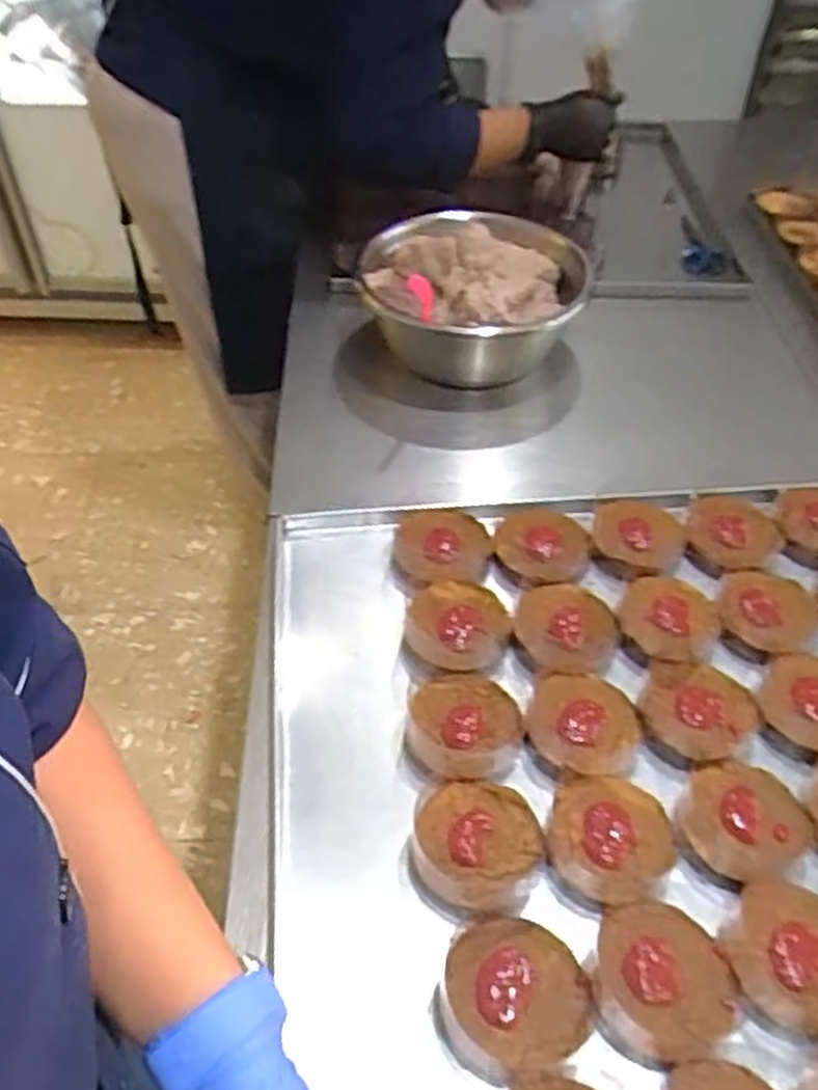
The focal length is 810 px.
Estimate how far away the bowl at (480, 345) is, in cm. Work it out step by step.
Edges: (355, 284), (592, 284)
Real size ≈ 29.6 cm
Size in the image = 592 − 355 = 237 px
Distance = focal length × real size / size in the image = 810 × 29.6 / 237 = 101.2 cm
